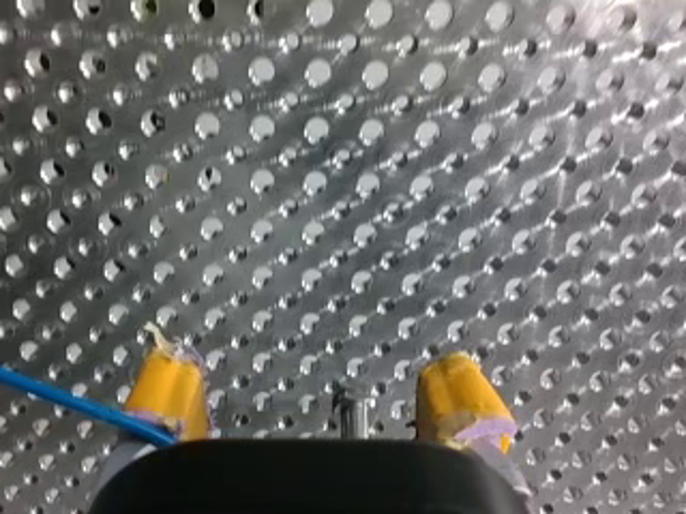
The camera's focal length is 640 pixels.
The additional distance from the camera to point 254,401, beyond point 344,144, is 0.041 metres.
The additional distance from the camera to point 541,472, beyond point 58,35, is 0.068 metres.
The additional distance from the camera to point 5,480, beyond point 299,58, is 0.067 metres.
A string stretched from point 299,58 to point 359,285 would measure 0.090 metres.
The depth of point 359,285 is 0.261 metres.
